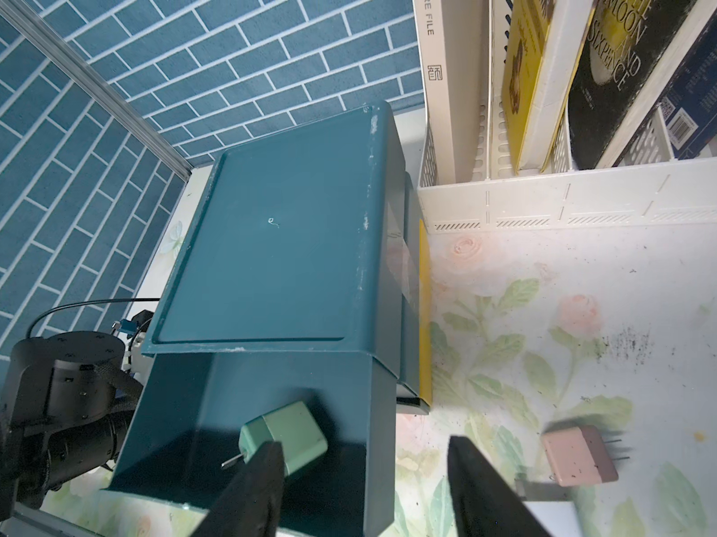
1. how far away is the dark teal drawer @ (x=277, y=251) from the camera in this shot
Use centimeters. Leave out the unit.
22.5
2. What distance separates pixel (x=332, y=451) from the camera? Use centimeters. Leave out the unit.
21.0
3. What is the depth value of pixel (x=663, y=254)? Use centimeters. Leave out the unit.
33.6
